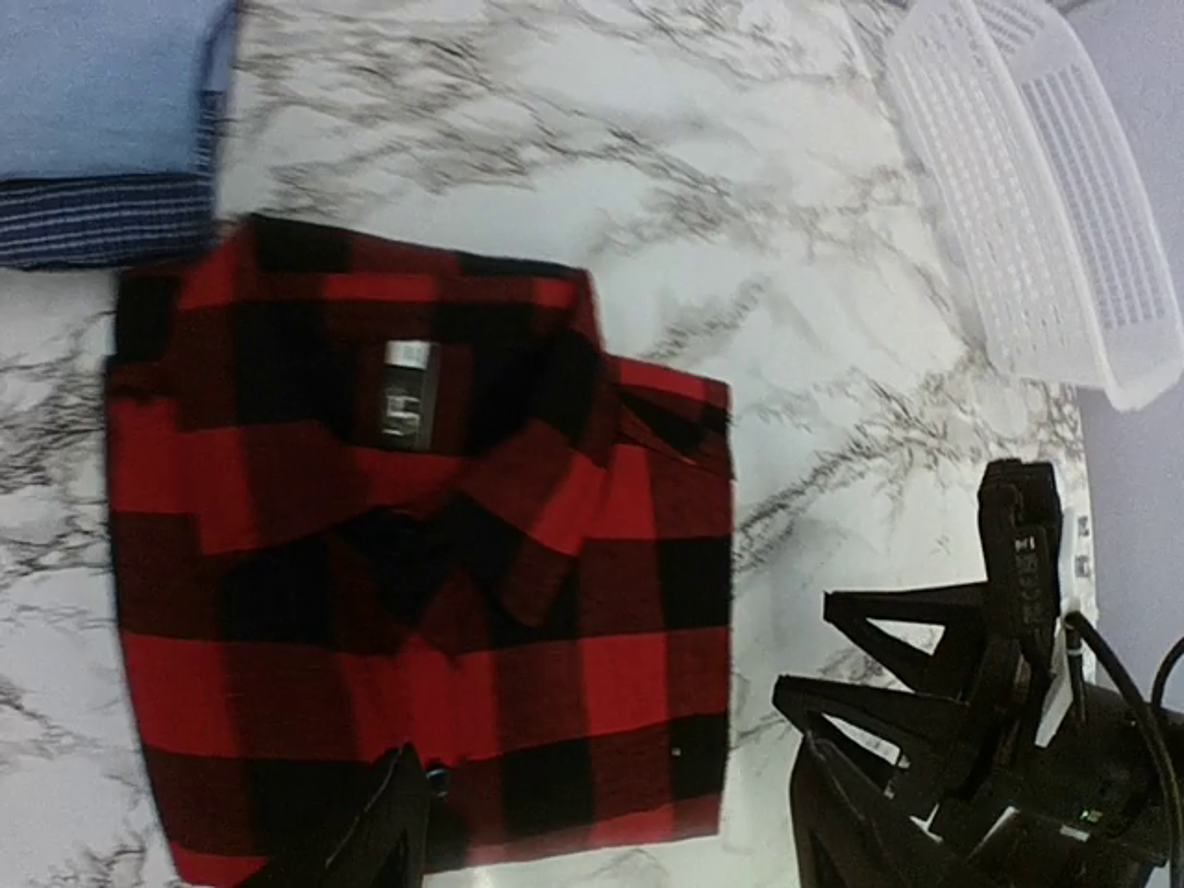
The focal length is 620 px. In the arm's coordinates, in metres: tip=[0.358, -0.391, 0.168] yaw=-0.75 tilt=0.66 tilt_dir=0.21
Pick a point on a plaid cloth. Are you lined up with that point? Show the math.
Plaid cloth: at (504, 600)
Going straight down, the gripper lands at: (471, 648)
Gap right in the picture ≈ 0.011 m
Gap up in the picture ≈ 0.016 m
Picture right, in the arm's axes = (cos(yaw), sin(yaw)) = (cos(-0.75), sin(-0.75)) = (0.732, -0.682)
Picture up, in the arm's axes = (-sin(yaw), cos(yaw)) = (0.682, 0.732)
Move = gap right · picture right + gap up · picture up = 0.011 · (0.732, -0.682) + 0.016 · (0.682, 0.732) = (0.019, 0.004) m
Goal = tip + move = (0.358, -0.391) + (0.019, 0.004) = (0.377, -0.387) m
Length of the move = √(0.019² + 0.004²) = 0.019 m
Lined up (within 0.02 m)? 0.019 < 0.02, so yes
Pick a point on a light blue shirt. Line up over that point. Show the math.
Light blue shirt: at (130, 65)
Going straight down, the gripper lands at: (471, 648)
Gap right in the picture ≈ -0.126 m
Gap up in the picture ≈ 0.181 m
Picture right, in the arm's axes = (cos(yaw), sin(yaw)) = (cos(-0.75), sin(-0.75)) = (0.732, -0.682)
Picture up, in the arm's axes = (-sin(yaw), cos(yaw)) = (0.682, 0.732)
Move = gap right · picture right + gap up · picture up = -0.126 · (0.732, -0.682) + 0.181 · (0.682, 0.732) = (0.031, 0.218) m
Goal = tip + move = (0.358, -0.391) + (0.031, 0.218) = (0.389, -0.173) m
Length of the move = √(0.031² + 0.218²) = 0.220 m
Lined up before moving (within 0.02 m)? 0.220 ≥ 0.02, so no
